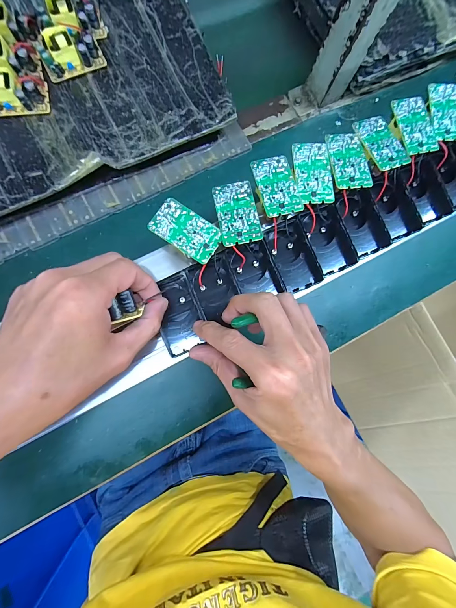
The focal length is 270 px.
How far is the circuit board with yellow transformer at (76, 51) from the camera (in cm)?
29.1
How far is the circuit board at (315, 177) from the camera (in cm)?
26.5
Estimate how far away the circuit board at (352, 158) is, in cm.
26.8
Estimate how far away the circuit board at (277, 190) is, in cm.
26.0
